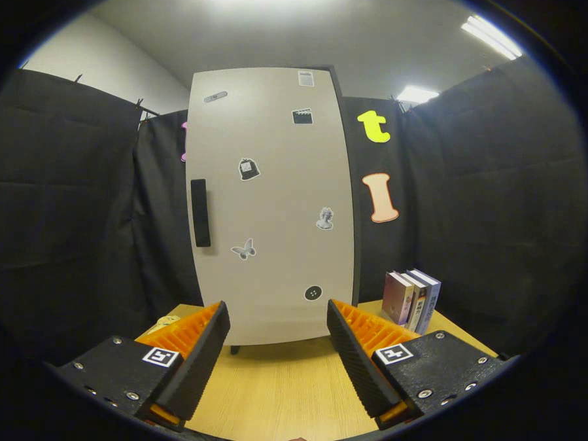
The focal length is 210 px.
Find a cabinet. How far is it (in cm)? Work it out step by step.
Location: (270, 205)
Edges: (188, 211), (353, 197)
Apparent span = sqrt((353 - 188)^2 + (211 - 197)^2) = 166 px
Real span ≈ 34.0 cm
Depth = focal length * real span / apparent span = 210 * 34.0 / 166 = 43.0 cm
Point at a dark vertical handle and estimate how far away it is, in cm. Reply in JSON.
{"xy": [200, 212], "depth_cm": 40.3}
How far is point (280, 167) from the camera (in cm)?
43.5
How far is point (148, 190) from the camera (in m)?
1.114
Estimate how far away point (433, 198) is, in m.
0.951
